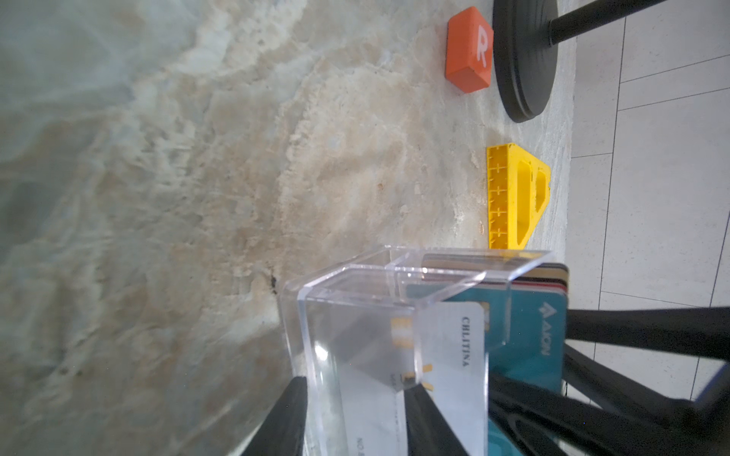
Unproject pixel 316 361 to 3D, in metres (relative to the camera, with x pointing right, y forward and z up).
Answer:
(-0.014, 0.097, -0.043)

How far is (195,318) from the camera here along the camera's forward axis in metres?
0.078

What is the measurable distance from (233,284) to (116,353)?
3.2 cm

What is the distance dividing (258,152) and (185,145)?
2.1cm

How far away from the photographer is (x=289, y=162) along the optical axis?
0.313 ft

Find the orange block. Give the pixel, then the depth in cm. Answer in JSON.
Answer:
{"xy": [470, 51], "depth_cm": 15.9}

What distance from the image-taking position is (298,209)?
0.325ft

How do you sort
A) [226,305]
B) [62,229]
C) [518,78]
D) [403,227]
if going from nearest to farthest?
[62,229], [226,305], [403,227], [518,78]

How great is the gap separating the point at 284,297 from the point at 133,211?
52 mm

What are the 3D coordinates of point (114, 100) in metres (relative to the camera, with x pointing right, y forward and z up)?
(-0.059, 0.063, 0.033)

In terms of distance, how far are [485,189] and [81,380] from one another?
25.1 cm

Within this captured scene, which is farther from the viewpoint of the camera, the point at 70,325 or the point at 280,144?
the point at 280,144

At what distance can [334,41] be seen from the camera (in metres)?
0.106

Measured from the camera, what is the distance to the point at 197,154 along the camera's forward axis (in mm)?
75

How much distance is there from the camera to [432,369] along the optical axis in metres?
0.099

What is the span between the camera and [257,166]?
8.8cm

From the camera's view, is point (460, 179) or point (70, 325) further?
point (460, 179)

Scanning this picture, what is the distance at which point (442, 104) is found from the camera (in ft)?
0.543
